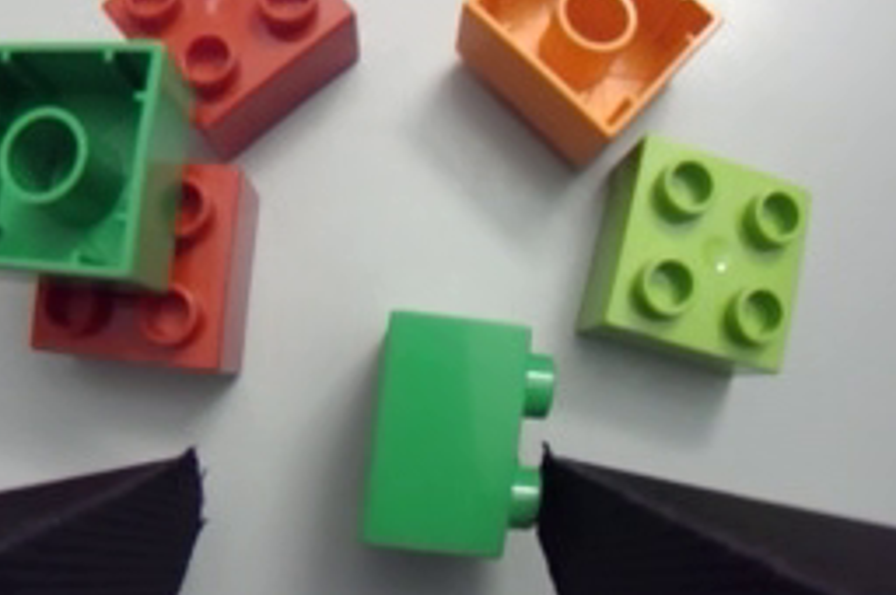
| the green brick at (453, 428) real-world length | 32 millimeters |
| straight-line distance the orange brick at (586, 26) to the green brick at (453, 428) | 74 millimeters |
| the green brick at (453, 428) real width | 20 millimeters |
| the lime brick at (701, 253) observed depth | 117 millimeters |
